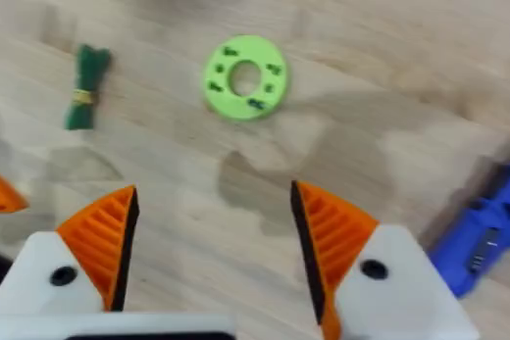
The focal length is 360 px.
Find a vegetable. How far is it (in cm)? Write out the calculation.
Position in the image: (86, 87)
Endpoints: (79, 129), (96, 48)
Span in the image = sqrt((96 - 79)**2 + (129 - 48)**2) = 83 px
True span ~ 9.7 cm
Distance from the camera = focal length * true span / span in the image = 360 * 9.7 / 83 = 42.1 cm
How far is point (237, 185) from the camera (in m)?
0.41
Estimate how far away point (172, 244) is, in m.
0.44
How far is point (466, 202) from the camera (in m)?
0.37
